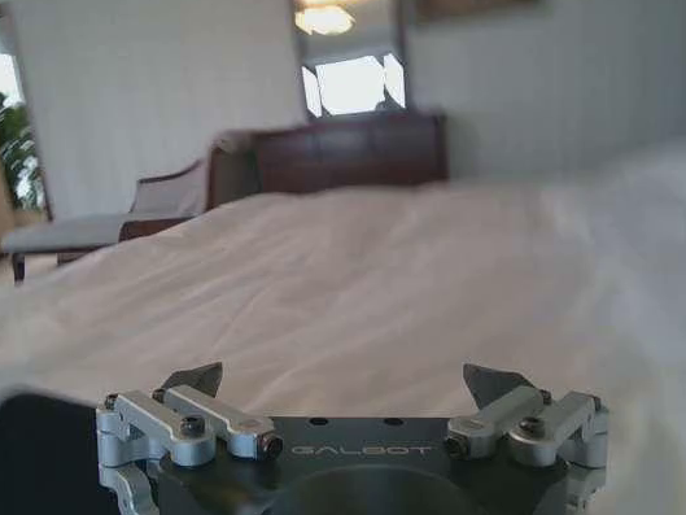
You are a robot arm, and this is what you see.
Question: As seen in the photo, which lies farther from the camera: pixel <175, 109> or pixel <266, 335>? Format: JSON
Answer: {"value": "pixel <175, 109>"}

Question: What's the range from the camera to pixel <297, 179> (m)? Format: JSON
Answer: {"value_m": 3.157}

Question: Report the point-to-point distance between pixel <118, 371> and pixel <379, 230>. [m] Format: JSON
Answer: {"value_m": 0.568}

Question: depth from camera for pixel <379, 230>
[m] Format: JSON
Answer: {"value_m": 0.923}

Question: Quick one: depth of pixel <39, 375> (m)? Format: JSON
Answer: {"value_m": 0.444}

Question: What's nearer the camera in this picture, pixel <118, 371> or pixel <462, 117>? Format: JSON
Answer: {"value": "pixel <118, 371>"}

